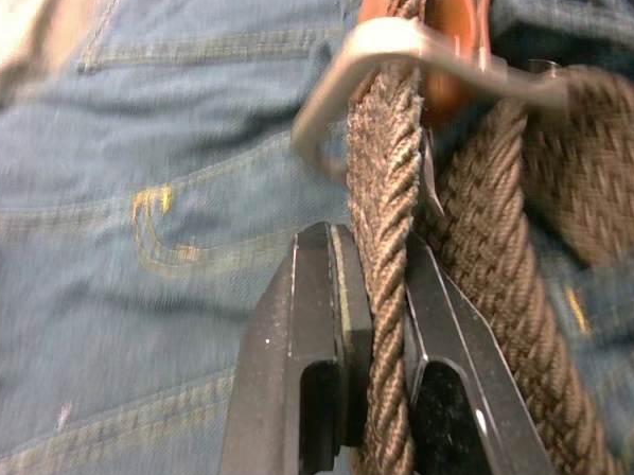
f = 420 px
Q: Is the buckle seen at (x=410, y=45) less than 3 cm from the camera? Write 1 for yes and 0 for no.
A: 0
Q: Tell me if the spot at (x=623, y=215) is nearer to the camera than 11 cm. Write 1 for yes and 0 for no.
A: 1
Q: Estimate the distance from the camera to the spot at (x=59, y=95). Give it in centimetres.
A: 22.3 cm.
Q: Give the depth of the spot at (x=391, y=305) relative to the camera. Give it in centimetres.
A: 6.3 cm.
Q: For the log: distance between the spot at (x=391, y=305) and the buckle seen at (x=410, y=45) (centimetres)?
A: 4.5 cm.
Q: What is the depth value of the spot at (x=417, y=88) (centimetres)?
A: 7.2 cm.
Q: i need the depth for the spot at (x=404, y=301)
Give it in centimetres.
A: 6.4 cm.
Q: What's the camera depth reading for the spot at (x=561, y=454) (centimetres)?
A: 6.7 cm.
